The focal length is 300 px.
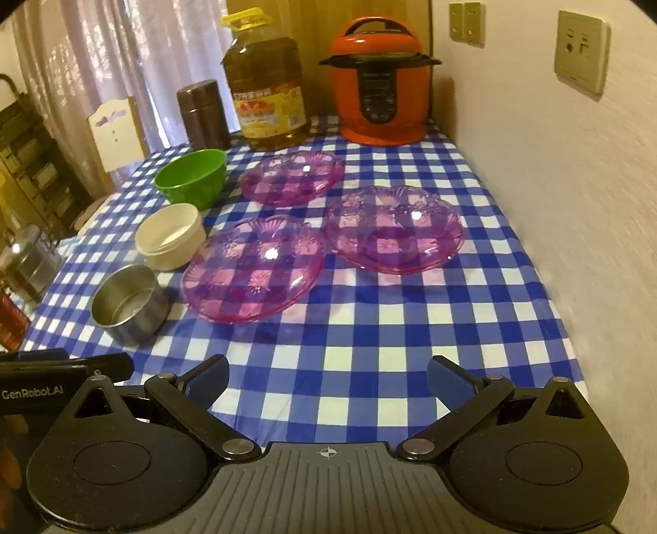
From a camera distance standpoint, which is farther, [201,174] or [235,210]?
[201,174]

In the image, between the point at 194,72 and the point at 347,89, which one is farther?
the point at 194,72

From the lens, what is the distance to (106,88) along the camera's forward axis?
1.202 metres

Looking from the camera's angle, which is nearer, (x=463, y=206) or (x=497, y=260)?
(x=497, y=260)

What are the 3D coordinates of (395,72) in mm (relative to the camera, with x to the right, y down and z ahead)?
(127, -403, 471)

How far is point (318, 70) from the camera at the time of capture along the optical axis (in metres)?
0.660

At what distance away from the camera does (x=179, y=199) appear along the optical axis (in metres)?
0.489

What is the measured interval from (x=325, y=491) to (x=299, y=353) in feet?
0.901

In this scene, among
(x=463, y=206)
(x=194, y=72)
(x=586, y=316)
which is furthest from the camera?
(x=194, y=72)

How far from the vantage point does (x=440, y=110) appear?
0.658m

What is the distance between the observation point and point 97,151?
4.396 feet

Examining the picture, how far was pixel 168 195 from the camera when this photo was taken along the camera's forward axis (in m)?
0.481

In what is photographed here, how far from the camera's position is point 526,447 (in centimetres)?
4.7

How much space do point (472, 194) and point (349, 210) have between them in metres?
0.224

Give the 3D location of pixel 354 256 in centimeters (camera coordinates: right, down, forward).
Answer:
(3.4, -3.5, 38.3)

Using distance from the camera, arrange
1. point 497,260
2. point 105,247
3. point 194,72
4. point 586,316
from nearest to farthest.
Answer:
point 586,316 → point 497,260 → point 105,247 → point 194,72

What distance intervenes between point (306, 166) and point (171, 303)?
14.00 inches

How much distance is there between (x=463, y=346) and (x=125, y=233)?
2.040ft

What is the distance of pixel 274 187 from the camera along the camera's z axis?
54.4cm

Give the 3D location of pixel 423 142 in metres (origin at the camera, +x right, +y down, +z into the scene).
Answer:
(0.215, -0.320, 0.617)

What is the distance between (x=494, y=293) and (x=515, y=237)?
0.126 m

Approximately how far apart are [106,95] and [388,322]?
206.5 centimetres

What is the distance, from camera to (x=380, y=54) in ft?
1.531
